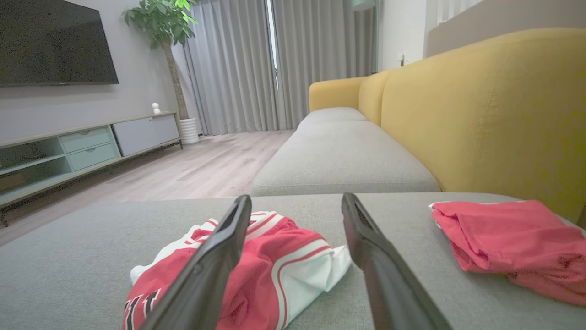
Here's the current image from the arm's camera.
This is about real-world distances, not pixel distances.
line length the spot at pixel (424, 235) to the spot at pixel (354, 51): 3.47 meters
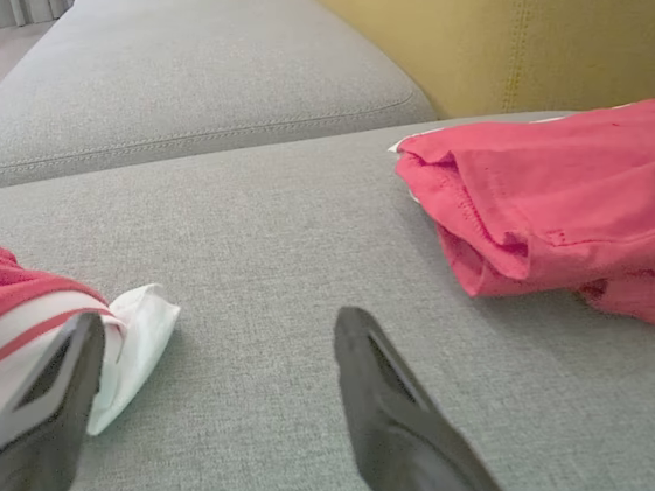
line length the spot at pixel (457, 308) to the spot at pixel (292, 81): 0.43 meters
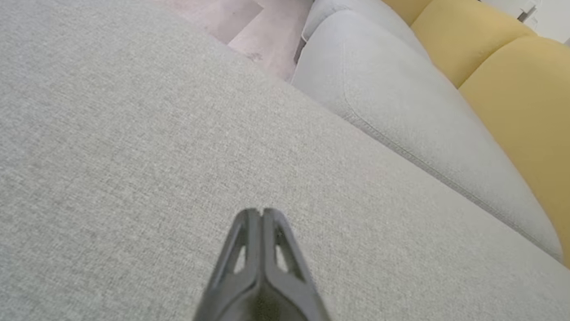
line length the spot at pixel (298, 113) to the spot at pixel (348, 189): 0.10 meters
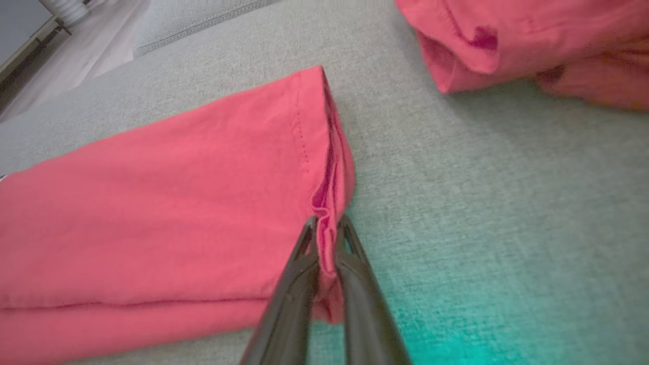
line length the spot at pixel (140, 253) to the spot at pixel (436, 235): 0.13 meters
